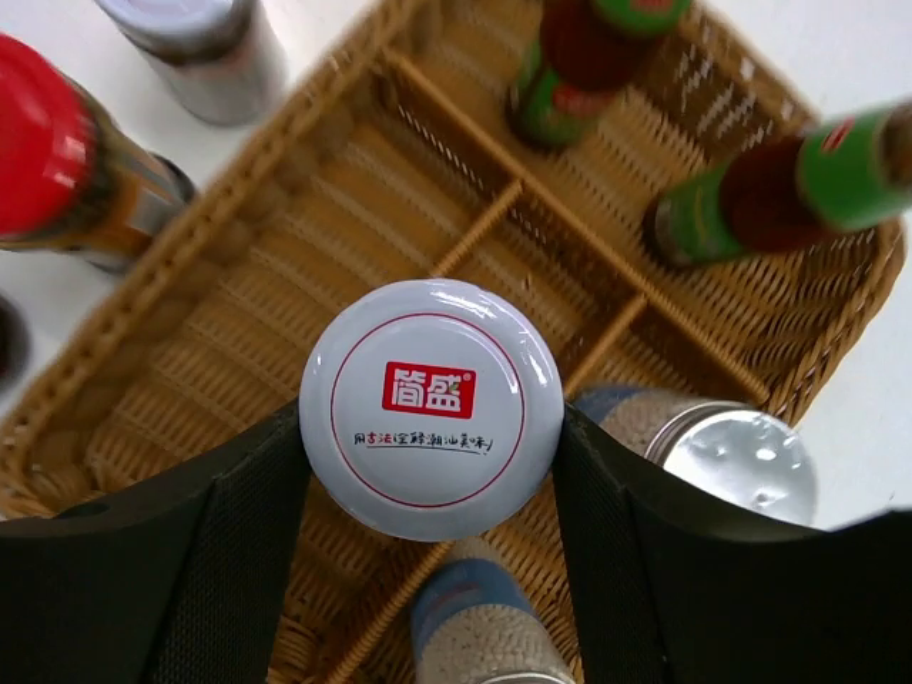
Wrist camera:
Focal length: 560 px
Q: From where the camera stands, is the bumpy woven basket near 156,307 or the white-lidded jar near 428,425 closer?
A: the white-lidded jar
